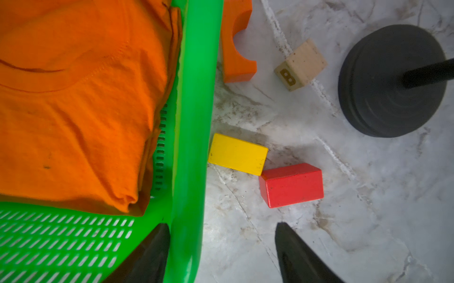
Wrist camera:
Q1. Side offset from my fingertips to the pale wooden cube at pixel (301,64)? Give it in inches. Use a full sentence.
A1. The horizontal offset in the image from the tool tip to the pale wooden cube at pixel (301,64) is 2.7 in right.

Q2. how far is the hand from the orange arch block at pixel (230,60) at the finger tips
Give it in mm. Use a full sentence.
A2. Measured at the fingertips, my distance to the orange arch block at pixel (230,60) is 127 mm.

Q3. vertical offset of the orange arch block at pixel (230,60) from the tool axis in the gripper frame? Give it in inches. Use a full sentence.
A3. The up/down move of the end effector in its own frame that lines it up with the orange arch block at pixel (230,60) is 3.3 in up.

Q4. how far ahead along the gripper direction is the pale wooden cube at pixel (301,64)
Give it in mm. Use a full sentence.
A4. Depth-wise, along the approach, the pale wooden cube at pixel (301,64) lies in front of the fingers by 98 mm.

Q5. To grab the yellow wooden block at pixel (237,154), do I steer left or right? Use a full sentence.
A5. For alignment with the yellow wooden block at pixel (237,154), the direction of travel is right.

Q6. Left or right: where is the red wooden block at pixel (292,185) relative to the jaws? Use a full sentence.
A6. Relative to my fingers, the red wooden block at pixel (292,185) is on my right.

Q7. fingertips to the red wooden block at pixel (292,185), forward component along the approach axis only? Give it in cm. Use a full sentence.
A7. The approach-axis offset between the TCP and the red wooden block at pixel (292,185) is 6.0 cm.

